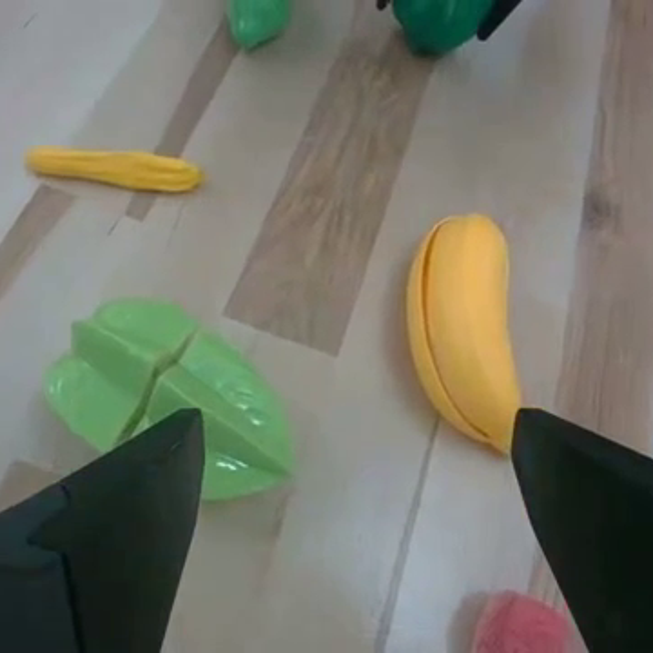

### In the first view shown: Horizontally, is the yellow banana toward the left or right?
Right

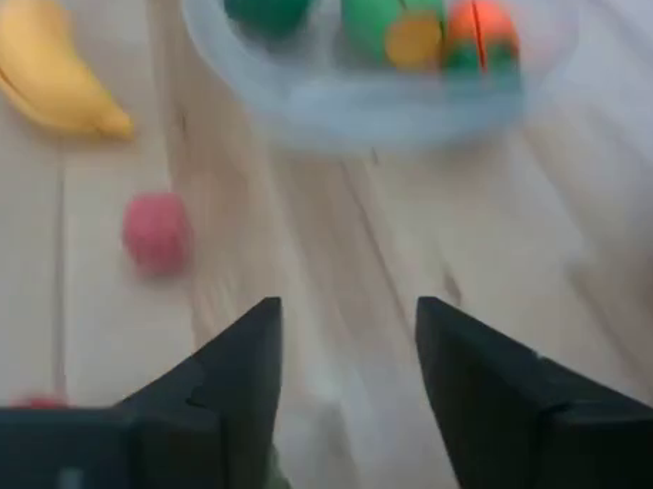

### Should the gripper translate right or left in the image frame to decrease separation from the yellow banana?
Left

